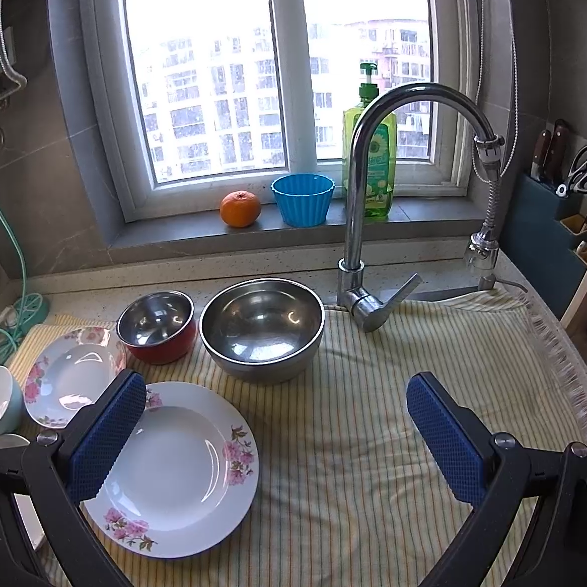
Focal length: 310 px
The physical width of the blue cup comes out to 9.3 centimetres.
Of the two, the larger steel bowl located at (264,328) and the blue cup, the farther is the blue cup.
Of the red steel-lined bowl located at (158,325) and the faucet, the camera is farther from the red steel-lined bowl.
